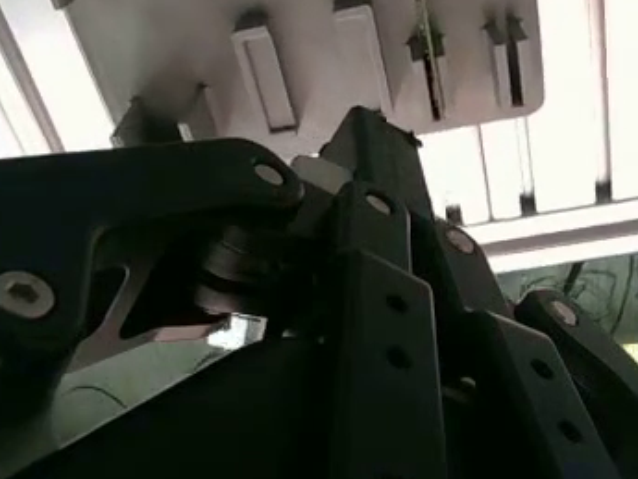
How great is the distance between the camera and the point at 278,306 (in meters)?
0.12

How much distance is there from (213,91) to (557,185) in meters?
0.18

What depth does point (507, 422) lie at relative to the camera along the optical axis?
0.293 feet

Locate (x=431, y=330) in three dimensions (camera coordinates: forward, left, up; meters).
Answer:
(0.096, -0.015, -0.012)

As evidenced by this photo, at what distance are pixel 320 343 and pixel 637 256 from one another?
144.5 cm

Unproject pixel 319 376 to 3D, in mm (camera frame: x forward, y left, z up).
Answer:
(88, 0, -16)

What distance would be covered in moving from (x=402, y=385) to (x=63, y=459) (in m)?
0.04

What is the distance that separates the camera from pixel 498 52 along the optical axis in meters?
0.31

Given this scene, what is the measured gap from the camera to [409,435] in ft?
0.25

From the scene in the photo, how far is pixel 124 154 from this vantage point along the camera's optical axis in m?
0.10

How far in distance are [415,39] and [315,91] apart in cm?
5.4

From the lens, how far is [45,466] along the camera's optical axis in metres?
0.07

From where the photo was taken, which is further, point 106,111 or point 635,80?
point 106,111

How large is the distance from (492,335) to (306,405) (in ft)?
0.10

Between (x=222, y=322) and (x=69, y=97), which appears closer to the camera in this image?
(x=222, y=322)

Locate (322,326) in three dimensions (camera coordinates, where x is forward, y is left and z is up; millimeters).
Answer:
(97, -1, -11)

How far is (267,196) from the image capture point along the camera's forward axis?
11.2cm

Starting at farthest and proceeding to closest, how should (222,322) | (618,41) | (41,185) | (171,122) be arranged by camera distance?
(171,122) → (618,41) → (222,322) → (41,185)

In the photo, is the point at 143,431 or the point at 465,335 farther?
the point at 465,335

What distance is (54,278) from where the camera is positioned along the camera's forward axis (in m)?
0.08

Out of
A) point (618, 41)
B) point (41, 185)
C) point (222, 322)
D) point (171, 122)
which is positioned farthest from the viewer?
point (171, 122)

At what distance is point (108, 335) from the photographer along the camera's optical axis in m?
0.10

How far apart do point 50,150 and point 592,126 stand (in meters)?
0.28
